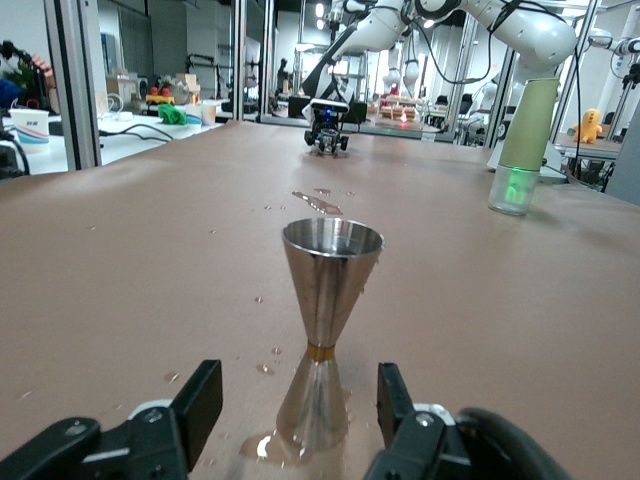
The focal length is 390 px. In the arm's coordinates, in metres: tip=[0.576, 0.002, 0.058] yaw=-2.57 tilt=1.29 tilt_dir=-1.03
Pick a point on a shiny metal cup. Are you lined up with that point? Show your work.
Shiny metal cup: at (307, 415)
Spot straight below the gripper: below the picture
Offset right in the picture ~ 0.006 m
Offset up in the picture ~ 0.035 m
Picture right, in the arm's axes = (cos(yaw), sin(yaw)) = (cos(-2.57), sin(-2.57)) = (-0.841, -0.541)
Picture up, in the arm's axes = (-sin(yaw), cos(yaw)) = (0.541, -0.841)
Move = offset right * picture right + offset up * picture up = 0.006 * (-0.841, -0.541) + 0.035 * (0.541, -0.841) = (0.014, -0.033) m
Target = tip + move = (0.576, 0.002) + (0.014, -0.033) = (0.590, -0.031) m
Distance to move = sqrt(0.014**2 + (-0.033)**2) = 0.036 m
Lined up (within 0.02 m)? 0.036 >= 0.02, so no
